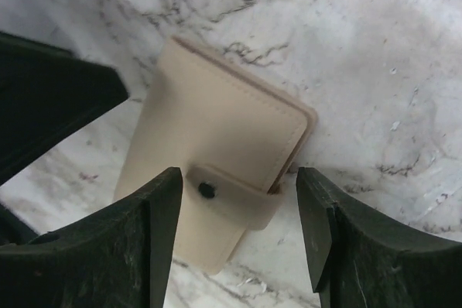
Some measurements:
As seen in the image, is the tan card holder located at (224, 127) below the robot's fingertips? No.
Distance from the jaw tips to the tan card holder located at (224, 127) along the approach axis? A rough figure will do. The remaining forward travel before the fingers are even with the tan card holder located at (224, 127) is 2 centimeters.
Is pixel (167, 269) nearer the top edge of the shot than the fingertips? No.
